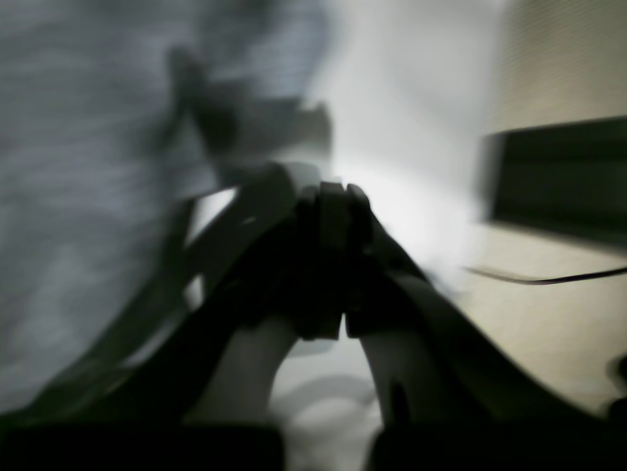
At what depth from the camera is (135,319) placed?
129 mm

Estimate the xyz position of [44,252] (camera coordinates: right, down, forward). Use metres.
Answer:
(-0.088, 0.005, 0.118)

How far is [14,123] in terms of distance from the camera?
0.111 m

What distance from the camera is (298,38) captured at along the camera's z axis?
129 mm

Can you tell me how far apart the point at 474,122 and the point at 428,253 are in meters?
0.062

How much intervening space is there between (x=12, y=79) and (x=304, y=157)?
0.305 ft

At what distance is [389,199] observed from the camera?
15.1cm

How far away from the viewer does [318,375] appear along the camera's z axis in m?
0.152

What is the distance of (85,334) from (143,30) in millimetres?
103

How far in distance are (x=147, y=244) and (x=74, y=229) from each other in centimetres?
2.3

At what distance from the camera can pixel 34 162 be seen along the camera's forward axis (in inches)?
4.49

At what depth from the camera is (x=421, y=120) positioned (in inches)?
5.88

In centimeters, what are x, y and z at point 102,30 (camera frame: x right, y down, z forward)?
(-6.6, -6.4, 11.3)

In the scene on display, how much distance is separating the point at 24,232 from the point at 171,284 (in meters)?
0.047

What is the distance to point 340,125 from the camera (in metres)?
0.139

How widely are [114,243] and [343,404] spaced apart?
116 millimetres

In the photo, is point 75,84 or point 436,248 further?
point 436,248

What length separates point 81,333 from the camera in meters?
0.125

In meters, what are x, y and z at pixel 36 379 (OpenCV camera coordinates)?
(-0.095, 0.049, 0.123)
